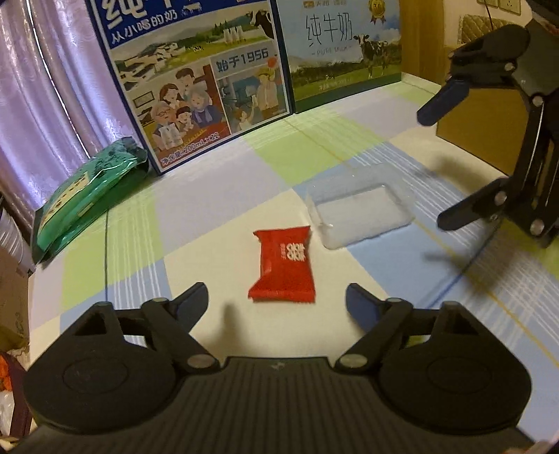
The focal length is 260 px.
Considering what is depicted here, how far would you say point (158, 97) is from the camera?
26.5 centimetres

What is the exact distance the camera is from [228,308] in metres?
0.186

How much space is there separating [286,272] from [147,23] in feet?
0.979

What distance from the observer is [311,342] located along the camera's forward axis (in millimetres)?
159

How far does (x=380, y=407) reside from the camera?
1.68 inches

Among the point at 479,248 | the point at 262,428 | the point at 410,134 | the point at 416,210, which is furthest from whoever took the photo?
the point at 410,134

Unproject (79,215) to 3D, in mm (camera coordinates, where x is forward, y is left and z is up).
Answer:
(269, 260, 10)

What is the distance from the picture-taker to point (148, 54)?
0.737 feet

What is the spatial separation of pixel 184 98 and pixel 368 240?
0.875ft

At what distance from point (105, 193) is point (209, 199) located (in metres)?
0.150

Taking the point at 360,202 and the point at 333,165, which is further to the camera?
the point at 333,165

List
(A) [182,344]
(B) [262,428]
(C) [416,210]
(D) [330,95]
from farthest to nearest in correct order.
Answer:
(D) [330,95] → (C) [416,210] → (A) [182,344] → (B) [262,428]

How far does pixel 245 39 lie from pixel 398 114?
9.65 inches

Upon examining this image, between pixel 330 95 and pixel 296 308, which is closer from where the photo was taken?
pixel 296 308

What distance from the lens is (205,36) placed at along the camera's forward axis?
24.6 centimetres

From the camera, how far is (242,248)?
8.73 inches

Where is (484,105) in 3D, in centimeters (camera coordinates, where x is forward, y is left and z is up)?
(20.5, -23.5, 13.4)

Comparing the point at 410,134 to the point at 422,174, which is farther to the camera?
the point at 410,134

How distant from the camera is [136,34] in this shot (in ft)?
0.657

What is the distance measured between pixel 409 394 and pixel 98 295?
10.49 inches

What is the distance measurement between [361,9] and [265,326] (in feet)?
1.527

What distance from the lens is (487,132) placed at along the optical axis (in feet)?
0.722

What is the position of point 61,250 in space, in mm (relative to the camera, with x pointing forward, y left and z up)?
(260, 290, -36)
